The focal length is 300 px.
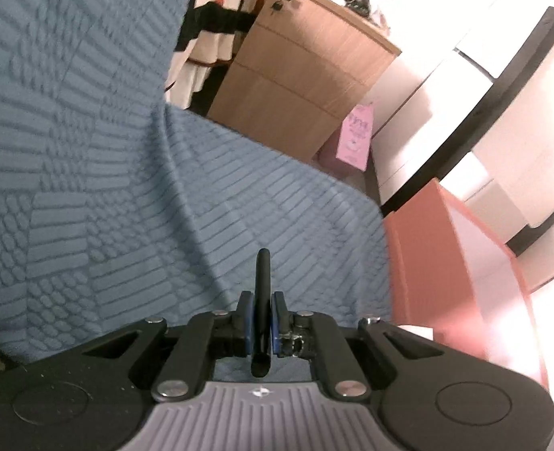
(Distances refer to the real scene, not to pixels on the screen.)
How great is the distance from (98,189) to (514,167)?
1.882ft

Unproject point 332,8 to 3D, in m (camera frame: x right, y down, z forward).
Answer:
(0.161, -0.602, 0.671)

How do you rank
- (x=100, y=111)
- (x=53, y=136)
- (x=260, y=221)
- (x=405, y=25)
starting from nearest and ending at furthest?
(x=53, y=136), (x=100, y=111), (x=260, y=221), (x=405, y=25)

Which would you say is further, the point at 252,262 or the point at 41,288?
the point at 252,262

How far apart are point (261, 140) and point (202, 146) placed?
0.722m

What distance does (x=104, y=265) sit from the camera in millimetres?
222

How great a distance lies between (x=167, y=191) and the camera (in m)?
0.286

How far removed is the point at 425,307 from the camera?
311mm

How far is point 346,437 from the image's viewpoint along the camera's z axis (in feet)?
0.148

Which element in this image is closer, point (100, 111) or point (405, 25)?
point (100, 111)

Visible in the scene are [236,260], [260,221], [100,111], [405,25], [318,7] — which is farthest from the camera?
[405,25]

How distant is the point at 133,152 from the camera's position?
0.293 meters

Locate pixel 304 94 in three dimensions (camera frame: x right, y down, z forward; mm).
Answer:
(90, -417, 899)

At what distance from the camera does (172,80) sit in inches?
18.16

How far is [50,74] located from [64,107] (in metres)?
0.035

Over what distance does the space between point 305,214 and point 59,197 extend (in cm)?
27.9

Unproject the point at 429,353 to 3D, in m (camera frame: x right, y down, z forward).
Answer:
(0.043, 0.036, 0.072)

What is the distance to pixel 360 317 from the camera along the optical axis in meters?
0.316

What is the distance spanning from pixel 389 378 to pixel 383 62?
93.0cm

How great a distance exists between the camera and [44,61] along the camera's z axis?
0.119 meters

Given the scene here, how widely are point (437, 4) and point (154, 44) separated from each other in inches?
50.24

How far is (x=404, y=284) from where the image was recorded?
359mm

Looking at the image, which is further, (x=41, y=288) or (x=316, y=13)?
(x=316, y=13)
